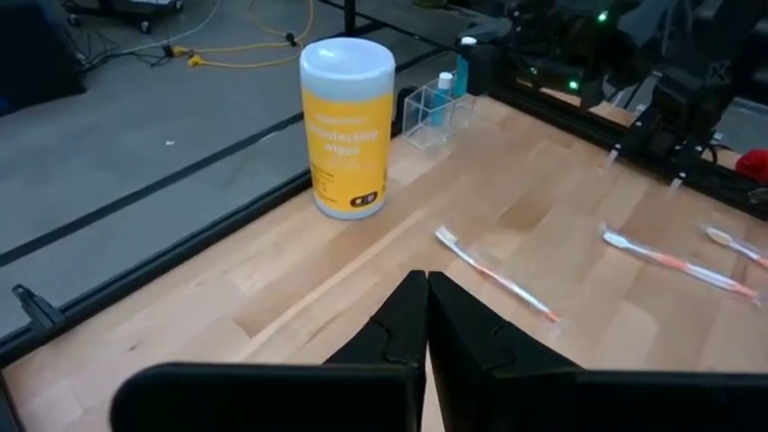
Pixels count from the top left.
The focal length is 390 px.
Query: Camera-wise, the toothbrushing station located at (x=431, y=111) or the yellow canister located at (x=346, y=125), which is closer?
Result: The yellow canister is closer.
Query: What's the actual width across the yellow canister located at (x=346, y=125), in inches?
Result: roughly 4.0 in
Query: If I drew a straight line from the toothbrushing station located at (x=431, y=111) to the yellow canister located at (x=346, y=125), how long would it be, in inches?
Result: Roughly 11.5 in.
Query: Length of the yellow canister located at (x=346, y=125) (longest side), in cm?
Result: My estimate is 23.0 cm.
